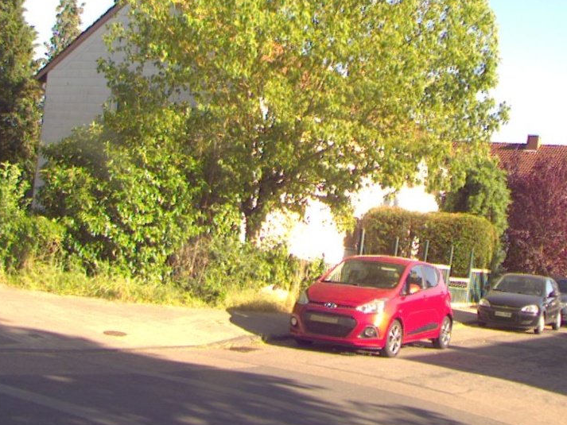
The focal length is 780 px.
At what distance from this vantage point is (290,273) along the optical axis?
55.2 feet

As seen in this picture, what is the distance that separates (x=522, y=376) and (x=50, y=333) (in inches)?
270

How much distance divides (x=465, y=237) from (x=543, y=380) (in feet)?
48.0

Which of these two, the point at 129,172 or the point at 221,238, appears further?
the point at 221,238

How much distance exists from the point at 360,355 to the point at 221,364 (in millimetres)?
3217

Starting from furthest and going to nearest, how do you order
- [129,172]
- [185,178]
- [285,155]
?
[185,178], [285,155], [129,172]

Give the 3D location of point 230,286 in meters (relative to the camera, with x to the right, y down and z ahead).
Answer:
(-1.03, 1.37, 14.92)

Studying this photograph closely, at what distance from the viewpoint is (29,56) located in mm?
42664

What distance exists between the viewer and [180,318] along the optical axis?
498 inches

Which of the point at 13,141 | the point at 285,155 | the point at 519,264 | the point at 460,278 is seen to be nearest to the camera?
the point at 285,155

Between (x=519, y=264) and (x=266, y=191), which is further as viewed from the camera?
(x=519, y=264)

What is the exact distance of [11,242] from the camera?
13.6 metres

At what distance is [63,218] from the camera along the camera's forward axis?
15.1 m

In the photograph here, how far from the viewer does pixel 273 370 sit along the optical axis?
942 cm

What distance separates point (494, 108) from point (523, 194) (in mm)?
18223

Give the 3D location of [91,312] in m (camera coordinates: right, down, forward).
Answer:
(-3.01, 1.51, 12.18)

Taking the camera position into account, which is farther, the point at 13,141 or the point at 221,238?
the point at 13,141

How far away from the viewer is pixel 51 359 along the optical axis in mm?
8639

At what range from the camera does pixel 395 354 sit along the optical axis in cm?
1165

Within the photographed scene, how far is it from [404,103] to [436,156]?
1463 mm

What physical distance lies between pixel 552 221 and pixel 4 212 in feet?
77.6

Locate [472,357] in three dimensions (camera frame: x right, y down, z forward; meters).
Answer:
(3.27, 2.41, 13.49)

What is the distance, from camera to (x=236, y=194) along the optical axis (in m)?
15.9
